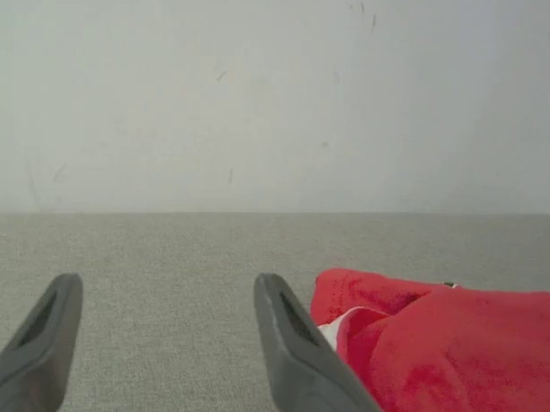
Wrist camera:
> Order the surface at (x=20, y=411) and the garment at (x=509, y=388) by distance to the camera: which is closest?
surface at (x=20, y=411)
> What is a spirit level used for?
A spirit level is used to check whether a surface is level or upright.
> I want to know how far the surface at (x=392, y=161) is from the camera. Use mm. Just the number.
691
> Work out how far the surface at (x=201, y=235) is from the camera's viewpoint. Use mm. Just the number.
408
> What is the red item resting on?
The red item is resting on a grey surface.
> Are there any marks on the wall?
Yes, the pale wall has a few small dark scuffs.
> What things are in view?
Red fabric item, grey surface, pale wall, gripper fingers
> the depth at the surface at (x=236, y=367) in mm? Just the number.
251
